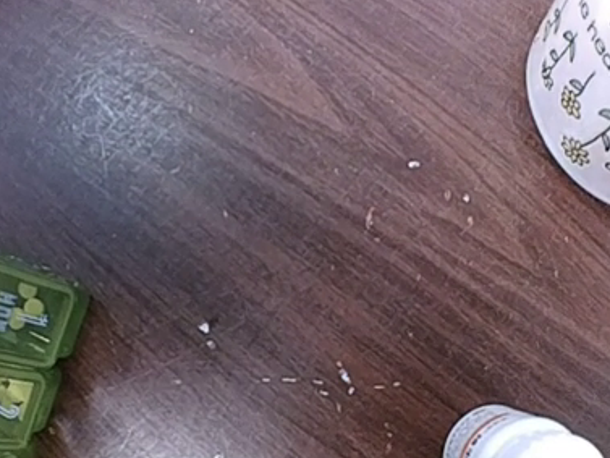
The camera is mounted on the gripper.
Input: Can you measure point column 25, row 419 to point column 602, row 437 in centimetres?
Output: roughly 19 cm
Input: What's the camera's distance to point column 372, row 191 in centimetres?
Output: roughly 19 cm
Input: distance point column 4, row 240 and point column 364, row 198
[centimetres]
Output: roughly 14 cm
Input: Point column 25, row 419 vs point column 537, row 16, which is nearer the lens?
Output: point column 25, row 419
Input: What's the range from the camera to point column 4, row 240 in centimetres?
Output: roughly 19 cm
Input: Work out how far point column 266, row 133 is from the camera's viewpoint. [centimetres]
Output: roughly 19 cm
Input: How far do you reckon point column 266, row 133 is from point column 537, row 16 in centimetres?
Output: roughly 12 cm
